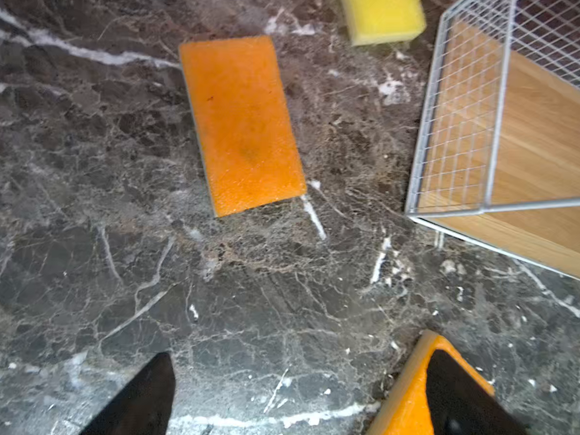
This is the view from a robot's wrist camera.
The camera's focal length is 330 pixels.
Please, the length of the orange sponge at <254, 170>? Somewhere around 11.4 cm.
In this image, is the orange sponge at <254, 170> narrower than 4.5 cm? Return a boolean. false
